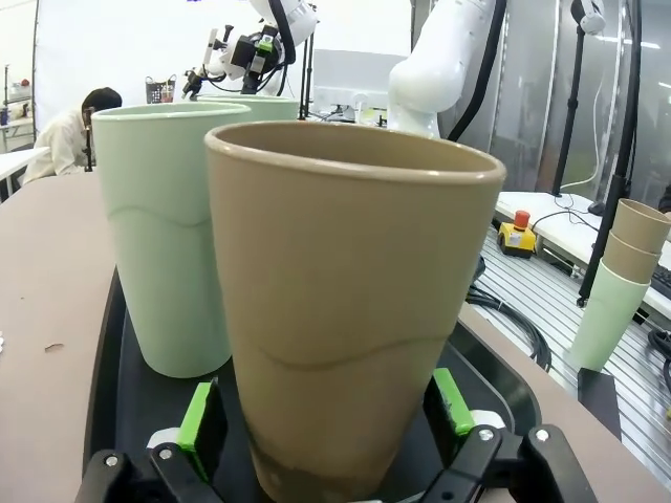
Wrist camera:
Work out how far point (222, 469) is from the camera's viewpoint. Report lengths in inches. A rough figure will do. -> ~6in.
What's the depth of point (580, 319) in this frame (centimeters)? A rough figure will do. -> ~59cm.
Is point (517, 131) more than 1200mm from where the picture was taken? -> Yes.
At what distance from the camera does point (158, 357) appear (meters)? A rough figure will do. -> ~0.21m.
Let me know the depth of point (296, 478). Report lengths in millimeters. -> ~125mm.
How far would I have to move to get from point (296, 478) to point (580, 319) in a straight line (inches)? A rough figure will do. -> ~26in.
